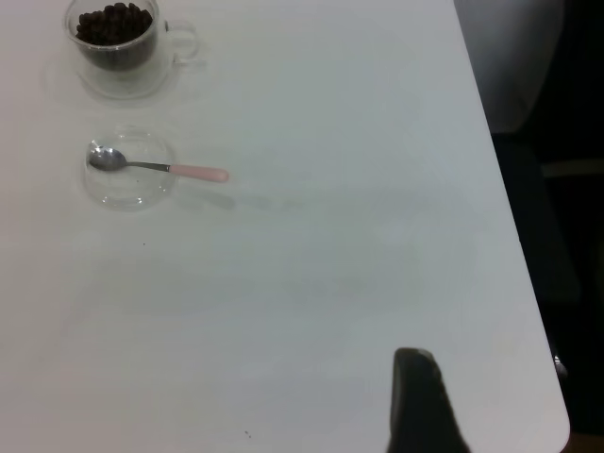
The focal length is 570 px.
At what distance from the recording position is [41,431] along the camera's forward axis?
16.67 inches

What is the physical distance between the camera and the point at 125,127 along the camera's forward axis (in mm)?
558

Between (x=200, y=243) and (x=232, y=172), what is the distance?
7.9 centimetres

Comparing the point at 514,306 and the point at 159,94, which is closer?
the point at 514,306

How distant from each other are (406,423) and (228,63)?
55.6cm

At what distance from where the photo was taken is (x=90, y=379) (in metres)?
0.44

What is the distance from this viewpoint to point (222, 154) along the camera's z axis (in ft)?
1.80

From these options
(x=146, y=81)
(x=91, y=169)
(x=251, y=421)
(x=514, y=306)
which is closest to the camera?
(x=251, y=421)

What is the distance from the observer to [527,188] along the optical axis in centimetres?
80.8

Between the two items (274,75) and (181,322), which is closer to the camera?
(181,322)

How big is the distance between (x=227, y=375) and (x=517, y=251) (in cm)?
27.3

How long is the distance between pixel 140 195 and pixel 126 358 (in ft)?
0.49

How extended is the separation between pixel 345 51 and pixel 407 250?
241 millimetres

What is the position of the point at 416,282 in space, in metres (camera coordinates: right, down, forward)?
(0.102, 0.044, 0.492)

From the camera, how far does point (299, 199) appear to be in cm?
52.7

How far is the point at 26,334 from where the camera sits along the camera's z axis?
0.46 meters

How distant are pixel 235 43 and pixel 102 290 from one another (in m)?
0.30

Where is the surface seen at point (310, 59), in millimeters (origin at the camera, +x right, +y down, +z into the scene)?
(15, -182, 609)

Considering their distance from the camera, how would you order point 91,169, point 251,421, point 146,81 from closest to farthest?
point 251,421
point 91,169
point 146,81

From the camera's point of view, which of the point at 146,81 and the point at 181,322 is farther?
the point at 146,81

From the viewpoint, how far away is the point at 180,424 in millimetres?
430

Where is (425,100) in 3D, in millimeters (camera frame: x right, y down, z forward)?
(131, -134, 588)

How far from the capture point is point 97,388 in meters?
0.44
